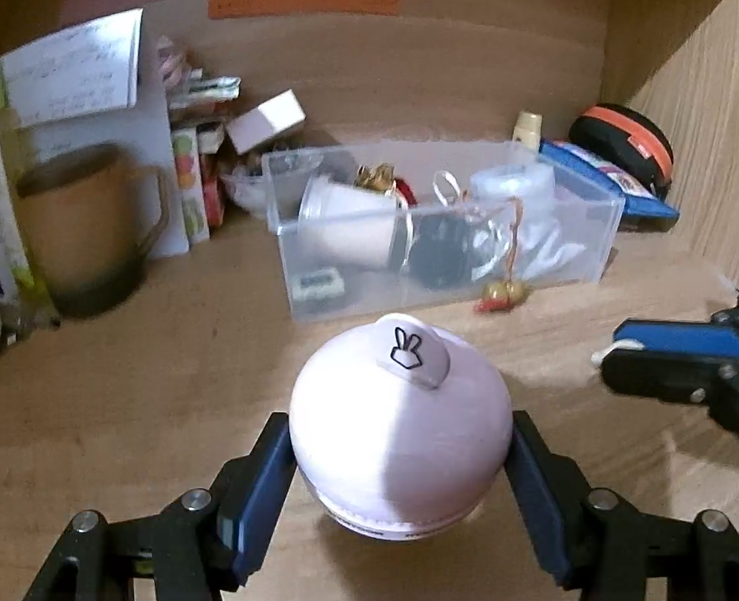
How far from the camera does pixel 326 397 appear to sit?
0.094 m

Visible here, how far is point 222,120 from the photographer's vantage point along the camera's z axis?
12.37 inches

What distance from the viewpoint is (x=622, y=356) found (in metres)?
0.123

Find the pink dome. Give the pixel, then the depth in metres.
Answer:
[402, 432], 0.086 metres

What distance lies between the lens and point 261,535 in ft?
0.246

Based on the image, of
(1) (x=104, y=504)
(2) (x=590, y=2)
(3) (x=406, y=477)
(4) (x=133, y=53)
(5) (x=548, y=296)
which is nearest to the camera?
(3) (x=406, y=477)

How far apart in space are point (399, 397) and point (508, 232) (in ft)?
0.644

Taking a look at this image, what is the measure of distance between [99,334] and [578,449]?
31.4 centimetres

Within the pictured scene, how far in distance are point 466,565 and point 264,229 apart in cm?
32.9

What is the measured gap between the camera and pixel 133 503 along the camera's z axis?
0.148 meters

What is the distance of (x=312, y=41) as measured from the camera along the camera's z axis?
374 millimetres

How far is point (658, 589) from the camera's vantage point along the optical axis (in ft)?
0.347

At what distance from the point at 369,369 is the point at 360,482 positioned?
0.027 metres

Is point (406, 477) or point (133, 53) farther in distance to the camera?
point (133, 53)

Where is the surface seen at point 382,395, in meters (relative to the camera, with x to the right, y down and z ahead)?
(0.003, 0.022, 0.090)

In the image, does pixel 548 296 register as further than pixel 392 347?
Yes

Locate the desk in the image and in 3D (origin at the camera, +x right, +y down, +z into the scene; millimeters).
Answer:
[138,405], at (-132, 58, 198)

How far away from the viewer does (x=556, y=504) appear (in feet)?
0.229

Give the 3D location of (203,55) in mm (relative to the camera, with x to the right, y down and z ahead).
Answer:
(-181, -260, 349)
